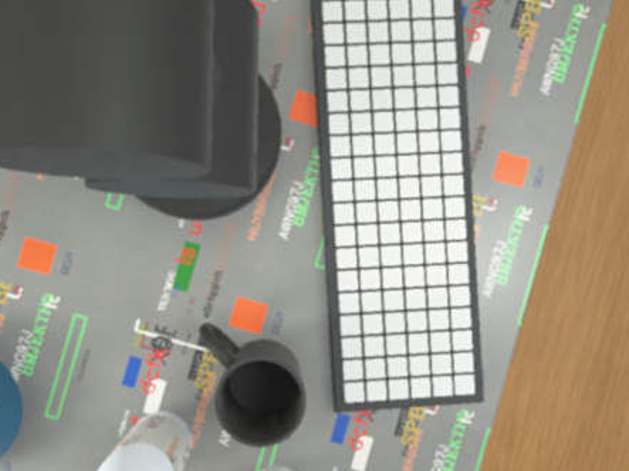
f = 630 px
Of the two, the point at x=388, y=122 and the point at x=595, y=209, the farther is the point at x=595, y=209.
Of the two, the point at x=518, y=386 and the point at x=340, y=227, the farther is the point at x=518, y=386.
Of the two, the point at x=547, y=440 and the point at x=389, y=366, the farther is the point at x=547, y=440.
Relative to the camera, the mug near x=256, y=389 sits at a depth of 0.54 m.
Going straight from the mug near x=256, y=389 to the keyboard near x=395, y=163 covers 0.23 m.
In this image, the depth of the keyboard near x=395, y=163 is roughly 0.54 m.
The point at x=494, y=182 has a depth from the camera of 0.56 m.
